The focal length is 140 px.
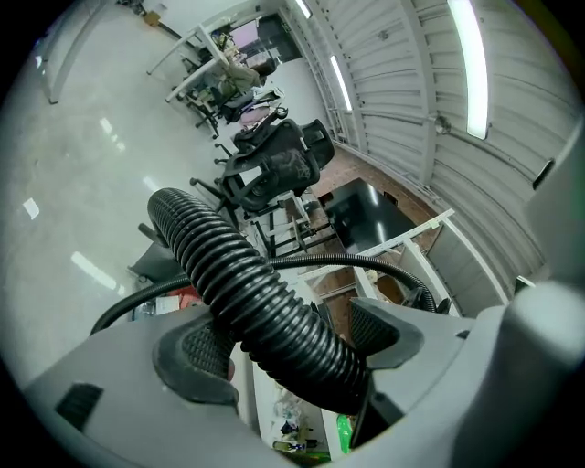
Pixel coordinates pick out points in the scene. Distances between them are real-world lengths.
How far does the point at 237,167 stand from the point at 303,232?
99.6 cm

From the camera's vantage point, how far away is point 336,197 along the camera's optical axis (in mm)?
1821

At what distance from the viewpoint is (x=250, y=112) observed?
152.5cm

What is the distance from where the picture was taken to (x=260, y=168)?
943mm

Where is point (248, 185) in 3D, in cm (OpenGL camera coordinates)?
(-35.1, 36.3, -98.6)

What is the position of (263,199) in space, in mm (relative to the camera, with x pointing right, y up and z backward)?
(-249, 269, -1084)

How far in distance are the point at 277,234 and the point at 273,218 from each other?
0.491 metres

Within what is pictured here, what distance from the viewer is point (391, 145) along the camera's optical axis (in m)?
2.206

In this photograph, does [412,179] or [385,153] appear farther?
[385,153]

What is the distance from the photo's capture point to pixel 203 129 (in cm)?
145.5

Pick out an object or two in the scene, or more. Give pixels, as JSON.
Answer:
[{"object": "hose", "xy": [238, 274]}]

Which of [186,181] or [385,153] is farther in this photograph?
[385,153]

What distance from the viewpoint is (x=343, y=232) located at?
4.620 ft

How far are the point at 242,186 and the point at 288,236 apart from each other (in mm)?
1391

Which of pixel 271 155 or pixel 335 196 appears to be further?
pixel 335 196

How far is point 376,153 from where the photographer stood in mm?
2887

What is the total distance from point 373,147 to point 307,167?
126.22 inches

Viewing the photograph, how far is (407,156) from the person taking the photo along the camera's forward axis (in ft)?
6.368
